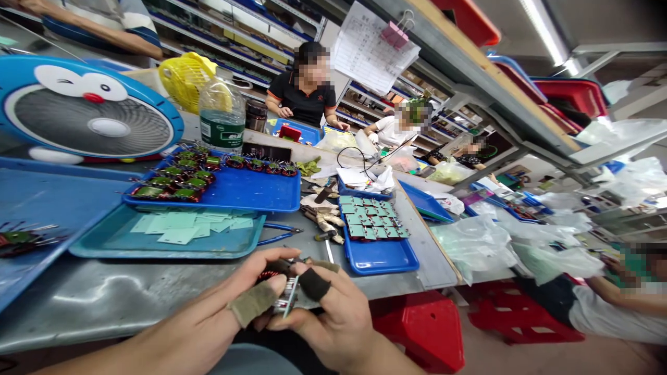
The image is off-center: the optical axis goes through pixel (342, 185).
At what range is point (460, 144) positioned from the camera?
2.476 ft

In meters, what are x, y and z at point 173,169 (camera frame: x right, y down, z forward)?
(-0.387, -0.049, 0.378)

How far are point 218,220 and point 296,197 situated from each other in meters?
0.192

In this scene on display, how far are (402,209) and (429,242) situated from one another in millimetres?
181

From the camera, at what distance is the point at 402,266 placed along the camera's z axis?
1.705 ft

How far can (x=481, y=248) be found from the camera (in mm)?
586

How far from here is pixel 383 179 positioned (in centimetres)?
74.3

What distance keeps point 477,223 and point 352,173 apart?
0.600 meters

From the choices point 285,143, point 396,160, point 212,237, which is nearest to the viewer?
point 212,237

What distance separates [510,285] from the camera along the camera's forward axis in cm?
131.6

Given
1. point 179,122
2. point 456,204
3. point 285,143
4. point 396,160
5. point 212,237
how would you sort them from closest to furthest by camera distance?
point 212,237 < point 179,122 < point 285,143 < point 396,160 < point 456,204

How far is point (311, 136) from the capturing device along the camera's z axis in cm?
100.6

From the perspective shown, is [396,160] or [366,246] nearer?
[366,246]

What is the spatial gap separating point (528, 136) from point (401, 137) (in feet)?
2.774

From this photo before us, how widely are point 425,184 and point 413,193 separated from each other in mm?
154

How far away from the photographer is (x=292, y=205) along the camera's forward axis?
1.512 ft

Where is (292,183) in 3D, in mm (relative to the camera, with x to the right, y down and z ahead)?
(-162, -9, 538)

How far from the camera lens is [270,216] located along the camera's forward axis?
0.473m

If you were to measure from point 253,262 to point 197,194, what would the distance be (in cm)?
31.0

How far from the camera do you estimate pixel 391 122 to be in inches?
54.62

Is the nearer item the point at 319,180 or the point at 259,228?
the point at 259,228

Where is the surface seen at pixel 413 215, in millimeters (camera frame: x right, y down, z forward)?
(259, 143, 597)

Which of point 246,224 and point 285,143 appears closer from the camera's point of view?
point 246,224
